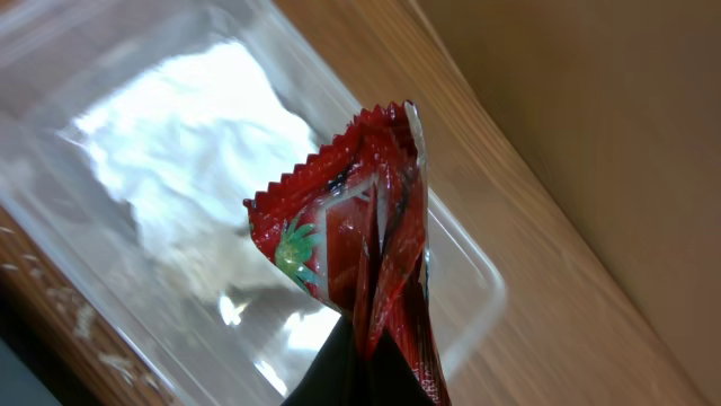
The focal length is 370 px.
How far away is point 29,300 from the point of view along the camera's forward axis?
0.270 metres

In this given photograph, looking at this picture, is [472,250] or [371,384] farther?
[472,250]

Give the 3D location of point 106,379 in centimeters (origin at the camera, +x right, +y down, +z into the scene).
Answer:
(-19.5, 13.2, 27.4)

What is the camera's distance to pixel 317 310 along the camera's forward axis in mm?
312

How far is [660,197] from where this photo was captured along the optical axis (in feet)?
0.895

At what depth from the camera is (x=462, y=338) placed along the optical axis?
1.106 ft

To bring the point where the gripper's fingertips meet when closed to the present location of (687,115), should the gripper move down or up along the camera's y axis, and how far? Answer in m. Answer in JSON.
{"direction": "up", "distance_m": 0.088}

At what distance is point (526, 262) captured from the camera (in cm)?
36.0

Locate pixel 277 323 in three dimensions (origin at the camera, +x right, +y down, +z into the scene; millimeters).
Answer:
(-71, 98, 305)

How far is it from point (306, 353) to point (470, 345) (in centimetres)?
15.0

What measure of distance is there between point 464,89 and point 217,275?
291 millimetres

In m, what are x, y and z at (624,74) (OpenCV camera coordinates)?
(0.170, -0.085, 0.236)

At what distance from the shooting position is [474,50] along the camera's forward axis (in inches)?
13.22

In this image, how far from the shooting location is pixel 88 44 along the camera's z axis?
0.985ft

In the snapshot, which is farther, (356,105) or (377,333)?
(356,105)

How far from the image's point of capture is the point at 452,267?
343 millimetres

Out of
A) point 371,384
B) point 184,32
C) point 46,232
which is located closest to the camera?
point 371,384

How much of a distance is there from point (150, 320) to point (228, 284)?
0.209 feet

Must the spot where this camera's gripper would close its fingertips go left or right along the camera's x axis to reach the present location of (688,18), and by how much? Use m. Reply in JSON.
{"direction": "right", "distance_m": 0.174}

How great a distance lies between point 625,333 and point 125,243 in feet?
1.572

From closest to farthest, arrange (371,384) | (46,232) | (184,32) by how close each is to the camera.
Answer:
(371,384)
(46,232)
(184,32)

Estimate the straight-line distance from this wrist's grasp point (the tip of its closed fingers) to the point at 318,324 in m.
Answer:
0.229

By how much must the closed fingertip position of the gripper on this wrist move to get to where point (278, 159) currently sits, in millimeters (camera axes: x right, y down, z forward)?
(-70, -72, 214)

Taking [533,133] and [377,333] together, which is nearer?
[377,333]

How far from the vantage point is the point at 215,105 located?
312 mm

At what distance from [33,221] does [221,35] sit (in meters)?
0.212
